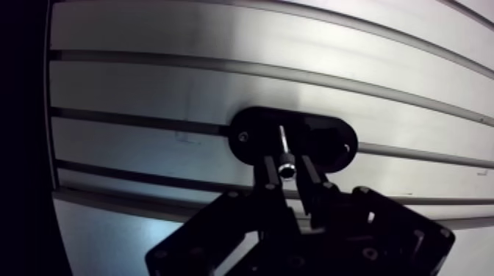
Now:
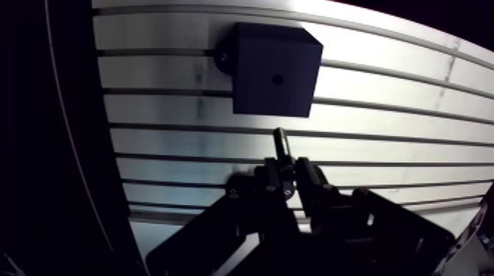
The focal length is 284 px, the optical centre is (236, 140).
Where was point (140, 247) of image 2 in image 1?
[73, 263]
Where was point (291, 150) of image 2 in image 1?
[351, 57]
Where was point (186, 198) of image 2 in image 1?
[153, 157]
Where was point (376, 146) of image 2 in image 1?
[464, 78]
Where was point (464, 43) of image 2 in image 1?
out of view
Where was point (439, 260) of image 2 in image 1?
on the gripper
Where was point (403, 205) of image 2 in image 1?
[487, 203]
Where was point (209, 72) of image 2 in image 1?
out of view
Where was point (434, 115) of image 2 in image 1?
out of view
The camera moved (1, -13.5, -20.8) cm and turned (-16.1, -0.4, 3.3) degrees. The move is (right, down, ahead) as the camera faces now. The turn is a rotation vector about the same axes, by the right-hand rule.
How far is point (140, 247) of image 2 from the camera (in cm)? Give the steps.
Match in image 1: (73, 263)
Lens distortion: too large to triangulate
Depth ~ 49.2 cm
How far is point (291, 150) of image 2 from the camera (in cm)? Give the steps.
Match in image 1: (351, 57)
Lens distortion: too large to triangulate
Depth ~ 38.0 cm
